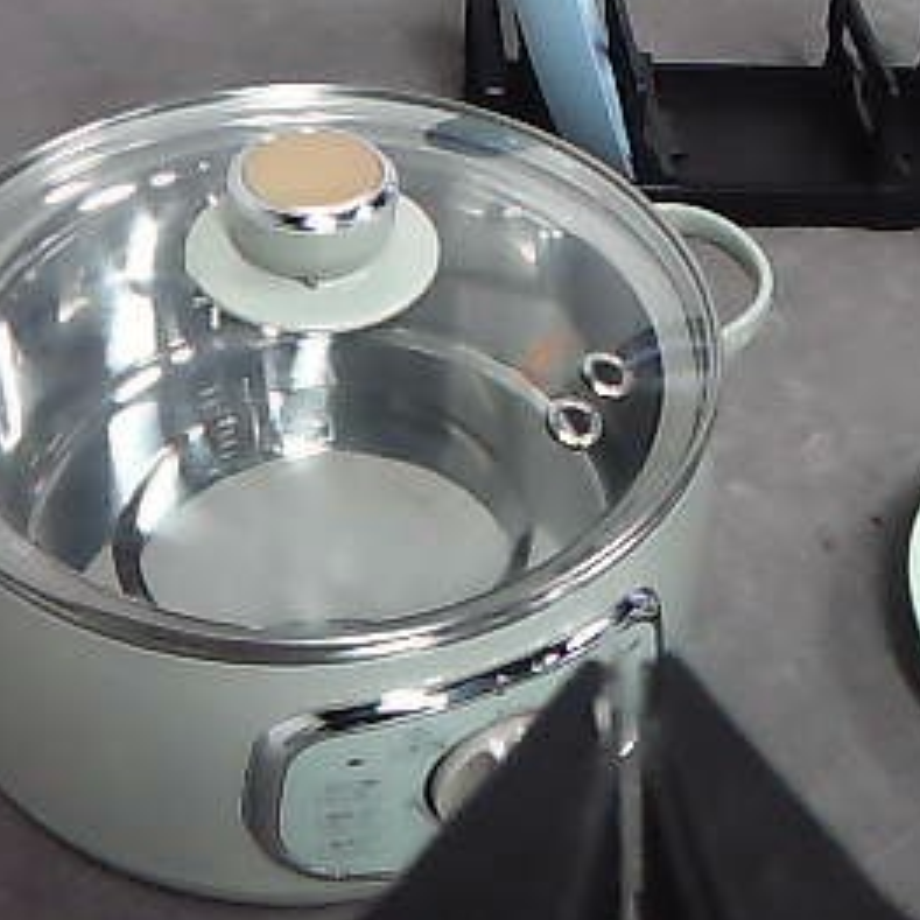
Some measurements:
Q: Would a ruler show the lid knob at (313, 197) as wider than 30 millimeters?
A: Yes
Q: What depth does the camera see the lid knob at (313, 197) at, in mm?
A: 437 millimeters
